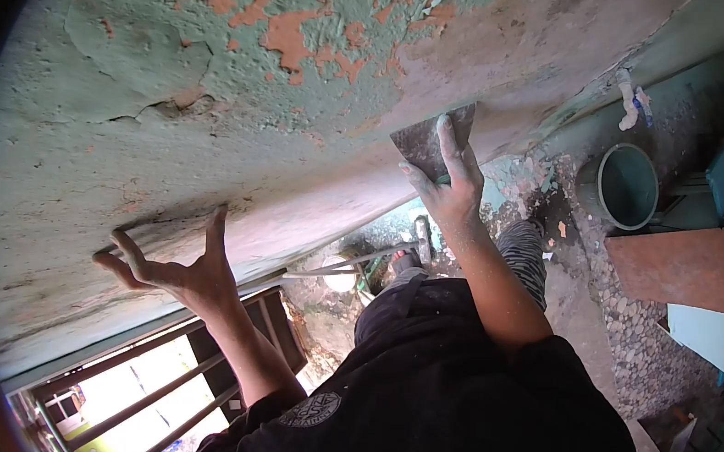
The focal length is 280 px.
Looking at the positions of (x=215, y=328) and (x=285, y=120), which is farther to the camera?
(x=215, y=328)

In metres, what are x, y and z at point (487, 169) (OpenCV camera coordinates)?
(0.572, -0.262, 1.188)

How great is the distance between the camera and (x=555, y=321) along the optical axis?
1155 mm

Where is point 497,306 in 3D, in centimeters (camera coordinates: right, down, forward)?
(17.7, 11.0, 33.3)

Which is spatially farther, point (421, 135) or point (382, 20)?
point (421, 135)

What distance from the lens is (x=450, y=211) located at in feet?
1.010

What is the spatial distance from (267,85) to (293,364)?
6.758 ft

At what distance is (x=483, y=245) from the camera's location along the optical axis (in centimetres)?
33.2

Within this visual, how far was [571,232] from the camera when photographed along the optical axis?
1103 mm

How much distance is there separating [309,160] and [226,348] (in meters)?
0.224

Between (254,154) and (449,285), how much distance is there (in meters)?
0.427

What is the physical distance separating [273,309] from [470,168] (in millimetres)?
1812

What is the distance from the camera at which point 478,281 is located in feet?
1.111

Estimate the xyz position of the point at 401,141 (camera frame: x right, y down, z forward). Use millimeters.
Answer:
(37, -84, 269)

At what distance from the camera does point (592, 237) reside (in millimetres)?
1057

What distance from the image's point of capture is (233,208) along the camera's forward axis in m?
0.261

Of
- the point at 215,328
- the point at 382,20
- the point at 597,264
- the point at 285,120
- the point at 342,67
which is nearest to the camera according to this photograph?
the point at 382,20

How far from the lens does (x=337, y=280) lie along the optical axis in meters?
1.419

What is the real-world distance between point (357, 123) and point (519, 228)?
0.724 m

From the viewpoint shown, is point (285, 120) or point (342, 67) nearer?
point (342, 67)

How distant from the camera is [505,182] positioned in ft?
3.803

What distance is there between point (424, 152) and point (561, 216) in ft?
3.967

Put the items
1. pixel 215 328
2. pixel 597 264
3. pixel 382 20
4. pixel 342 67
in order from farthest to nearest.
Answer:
pixel 597 264 → pixel 215 328 → pixel 342 67 → pixel 382 20
